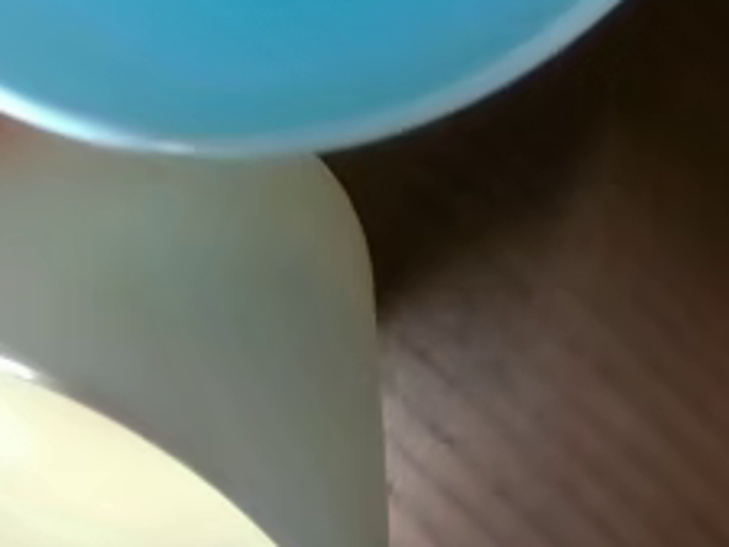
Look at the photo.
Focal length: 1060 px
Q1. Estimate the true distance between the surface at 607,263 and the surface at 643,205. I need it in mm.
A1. 10 mm

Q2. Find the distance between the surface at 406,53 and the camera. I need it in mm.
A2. 88 mm

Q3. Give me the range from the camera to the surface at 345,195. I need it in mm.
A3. 158 mm

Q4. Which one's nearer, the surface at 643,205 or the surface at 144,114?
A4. the surface at 144,114

